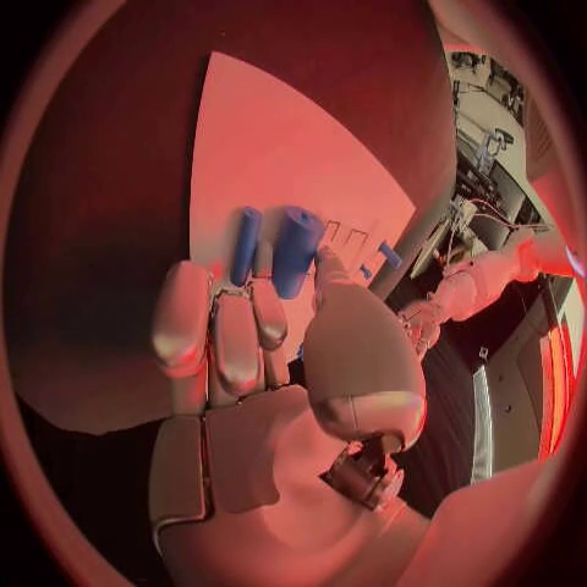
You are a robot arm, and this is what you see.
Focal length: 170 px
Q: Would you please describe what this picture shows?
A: In a reddish fisheye view, a robotic hand reaches toward some blue pieces on a pale sheet, with another robotic arm and cluttered equipment off to the right.
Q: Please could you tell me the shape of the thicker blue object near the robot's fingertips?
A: It is shaped like a cylinder.
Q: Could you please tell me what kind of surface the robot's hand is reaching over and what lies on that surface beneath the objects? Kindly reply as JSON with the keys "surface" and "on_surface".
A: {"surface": "dark tabletop", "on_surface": "pale sheet that looks pinkish in the reddish light"}
Q: How far is it from the spot at (409, 191) over to the short blue cylinder at pixel (294, 251)? No need to be exact. Spell it out.
A: Twenty-five centimetres.
